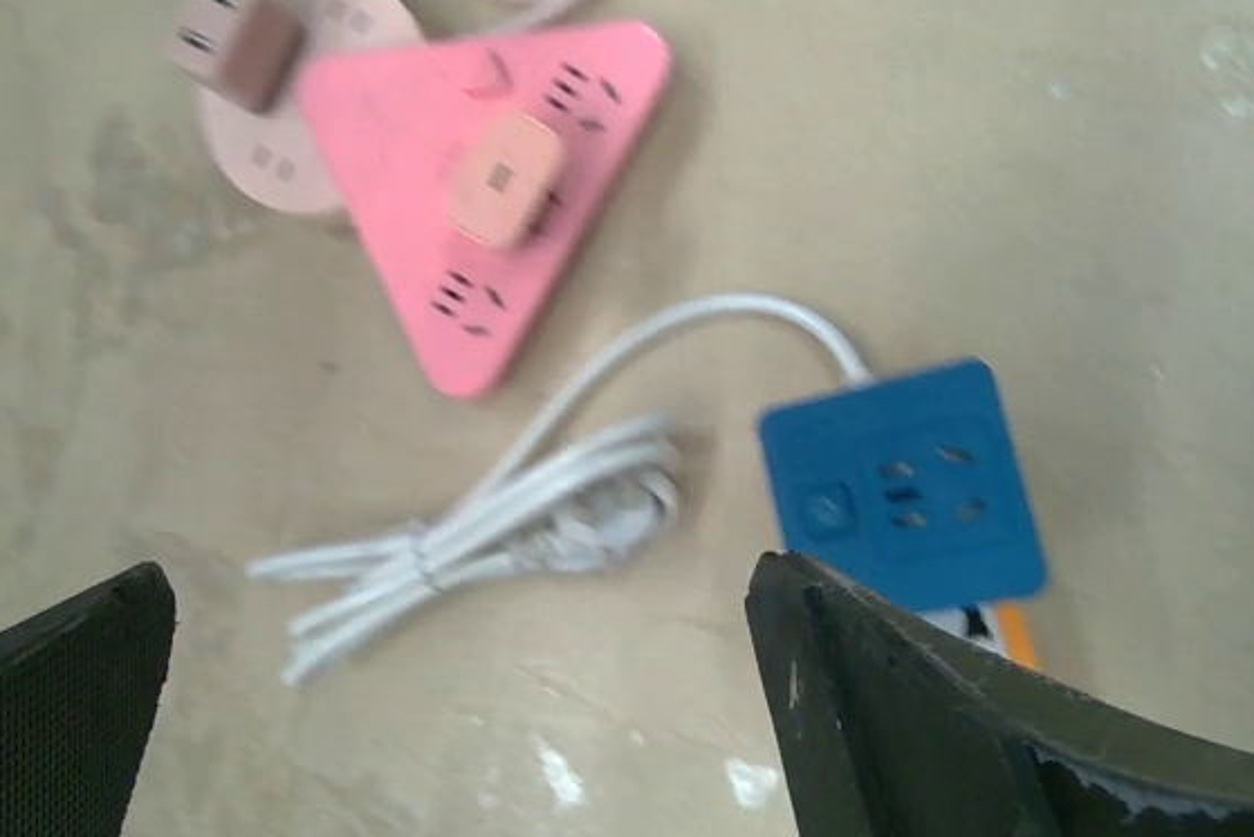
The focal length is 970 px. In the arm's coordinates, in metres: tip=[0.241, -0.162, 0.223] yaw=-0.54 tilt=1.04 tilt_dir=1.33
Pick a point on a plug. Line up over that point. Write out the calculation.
Plug: at (238, 30)
Spot straight below the gripper: (765, 554)
Error right in the image ~ -0.167 m
Error up in the image ~ 0.188 m
Image right, in the arm's axes = (cos(yaw), sin(yaw)) = (cos(-0.54), sin(-0.54)) = (0.858, -0.514)
Image up, in the arm's axes = (-sin(yaw), cos(yaw)) = (0.514, 0.858)
Move = error right * image right + error up * image up = -0.167 * (0.858, -0.514) + 0.188 * (0.514, 0.858) = (-0.047, 0.247) m
Target = tip + move = (0.241, -0.162) + (-0.047, 0.247) = (0.194, 0.085) m
Distance to move = sqrt((-0.047)**2 + 0.247**2) = 0.251 m
Already lined up (within 0.02 m)? 0.251 >= 0.02, so no
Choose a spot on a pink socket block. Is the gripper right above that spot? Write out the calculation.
Pink socket block: at (404, 104)
Spot straight below the gripper: (765, 554)
Error right in the image ~ -0.112 m
Error up in the image ~ 0.159 m
Image right, in the arm's axes = (cos(yaw), sin(yaw)) = (cos(-0.54), sin(-0.54)) = (0.858, -0.514)
Image up, in the arm's axes = (-sin(yaw), cos(yaw)) = (0.514, 0.858)
Move = error right * image right + error up * image up = -0.112 * (0.858, -0.514) + 0.159 * (0.514, 0.858) = (-0.014, 0.194) m
Target = tip + move = (0.241, -0.162) + (-0.014, 0.194) = (0.227, 0.032) m
Distance to move = sqrt((-0.014)**2 + 0.194**2) = 0.195 m
Lined up (within 0.02 m)? 0.195 >= 0.02, so no
